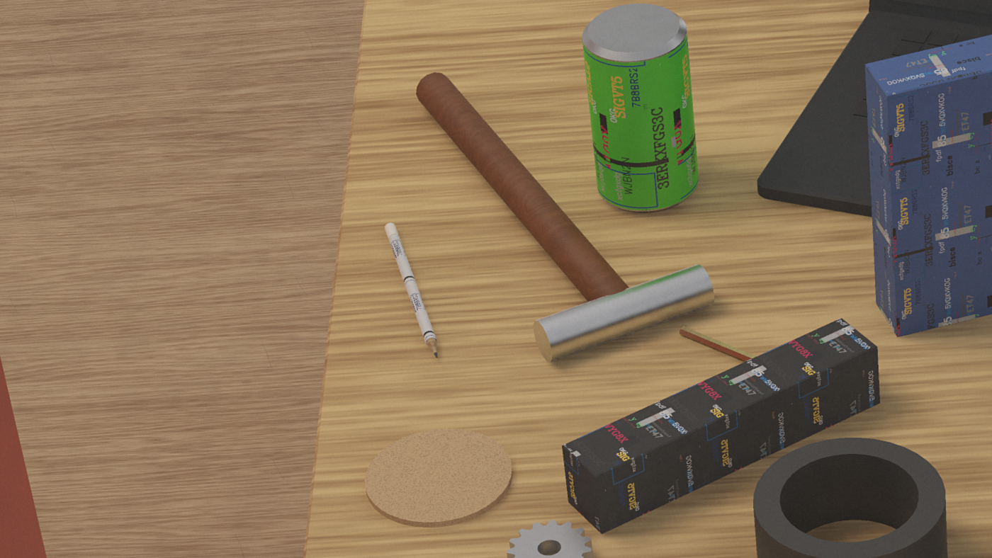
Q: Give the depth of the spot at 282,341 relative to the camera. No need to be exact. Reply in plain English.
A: The camera is separated from the spot at 282,341 by 3.3 metres.
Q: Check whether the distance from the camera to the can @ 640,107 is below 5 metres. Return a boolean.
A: True
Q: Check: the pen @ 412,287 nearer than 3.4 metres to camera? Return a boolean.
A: True
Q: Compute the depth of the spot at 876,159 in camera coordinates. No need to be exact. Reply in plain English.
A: In this image, the depth of the spot at 876,159 is roughly 2.0 metres.
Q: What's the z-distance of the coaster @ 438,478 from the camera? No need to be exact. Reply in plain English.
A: The distance from the camera to the coaster @ 438,478 is 2.0 metres.
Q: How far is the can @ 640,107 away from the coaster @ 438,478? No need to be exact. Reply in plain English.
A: Measured point to point, the can @ 640,107 and the coaster @ 438,478 are 0.3 metres apart.
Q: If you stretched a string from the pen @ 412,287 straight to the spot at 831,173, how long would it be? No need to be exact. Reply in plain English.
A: The segment joining the pen @ 412,287 and the spot at 831,173 has a length of 0.3 metres.
